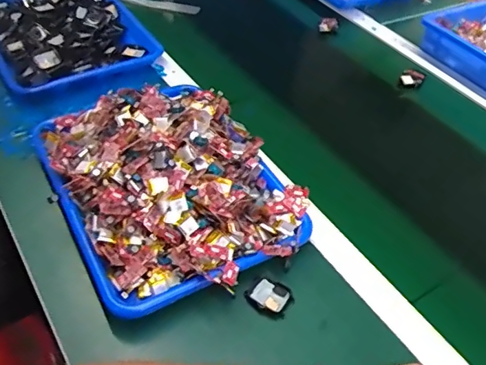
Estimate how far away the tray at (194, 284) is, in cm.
61.3
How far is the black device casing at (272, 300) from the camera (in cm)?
54.9
